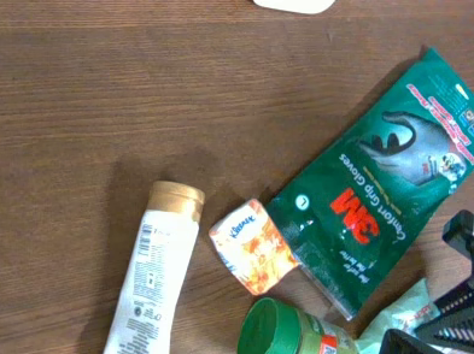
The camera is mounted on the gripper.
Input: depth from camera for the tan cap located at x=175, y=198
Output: Somewhere near 32.2cm.
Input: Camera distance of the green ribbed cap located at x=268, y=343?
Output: The depth is 31.5cm.
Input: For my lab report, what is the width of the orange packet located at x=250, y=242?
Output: roughly 5.6cm
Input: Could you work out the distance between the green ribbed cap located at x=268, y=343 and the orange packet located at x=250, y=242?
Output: It comes to 8.8cm.
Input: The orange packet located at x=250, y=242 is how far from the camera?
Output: Roughly 35.2cm from the viewpoint.
